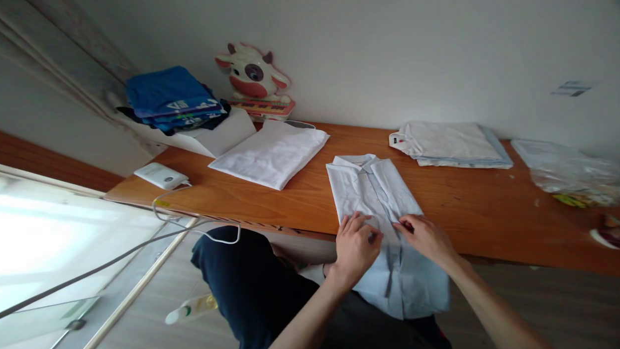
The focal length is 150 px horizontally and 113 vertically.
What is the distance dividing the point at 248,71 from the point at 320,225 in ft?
2.231

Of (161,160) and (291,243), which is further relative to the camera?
(291,243)

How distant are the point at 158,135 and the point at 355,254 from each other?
30.66 inches

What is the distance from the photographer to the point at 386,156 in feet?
1.788

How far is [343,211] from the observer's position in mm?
408

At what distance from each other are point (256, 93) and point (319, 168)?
448mm

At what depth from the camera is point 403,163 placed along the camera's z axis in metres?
0.519

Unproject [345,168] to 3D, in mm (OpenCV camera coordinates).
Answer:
(117, -27, 497)

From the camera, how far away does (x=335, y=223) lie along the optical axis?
0.396m

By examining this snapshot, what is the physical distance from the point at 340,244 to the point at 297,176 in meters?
0.284

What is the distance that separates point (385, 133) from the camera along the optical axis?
633mm

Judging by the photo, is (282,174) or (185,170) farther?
(185,170)

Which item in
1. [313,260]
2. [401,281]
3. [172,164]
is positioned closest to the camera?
[401,281]

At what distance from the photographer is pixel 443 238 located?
298mm

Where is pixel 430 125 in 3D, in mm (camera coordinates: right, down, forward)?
(485, -260, 575)

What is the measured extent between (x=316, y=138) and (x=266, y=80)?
30.2 centimetres

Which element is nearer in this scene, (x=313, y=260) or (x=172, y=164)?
(x=172, y=164)

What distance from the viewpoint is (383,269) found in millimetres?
424

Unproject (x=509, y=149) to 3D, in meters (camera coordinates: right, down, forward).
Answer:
(0.813, -0.139, 0.549)

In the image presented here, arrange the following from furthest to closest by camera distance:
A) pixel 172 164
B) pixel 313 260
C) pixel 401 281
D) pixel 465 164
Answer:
pixel 313 260
pixel 172 164
pixel 465 164
pixel 401 281

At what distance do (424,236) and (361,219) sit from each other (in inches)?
5.28

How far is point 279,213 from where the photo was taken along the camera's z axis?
0.424m

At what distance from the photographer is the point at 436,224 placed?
31.7 cm
